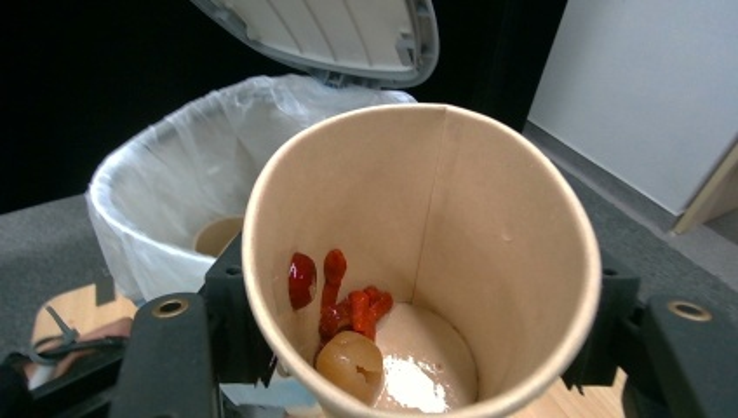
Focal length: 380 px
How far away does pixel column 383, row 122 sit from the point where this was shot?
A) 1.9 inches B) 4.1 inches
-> B
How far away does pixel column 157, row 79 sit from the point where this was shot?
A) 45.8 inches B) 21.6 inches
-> A
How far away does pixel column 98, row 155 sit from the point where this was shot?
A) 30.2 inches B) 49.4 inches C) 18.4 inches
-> B
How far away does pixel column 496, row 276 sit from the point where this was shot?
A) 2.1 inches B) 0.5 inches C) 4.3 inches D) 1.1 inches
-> C
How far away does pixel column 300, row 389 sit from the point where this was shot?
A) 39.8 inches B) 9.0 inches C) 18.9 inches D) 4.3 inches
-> B
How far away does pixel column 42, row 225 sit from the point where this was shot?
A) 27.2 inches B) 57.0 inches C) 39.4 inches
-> B
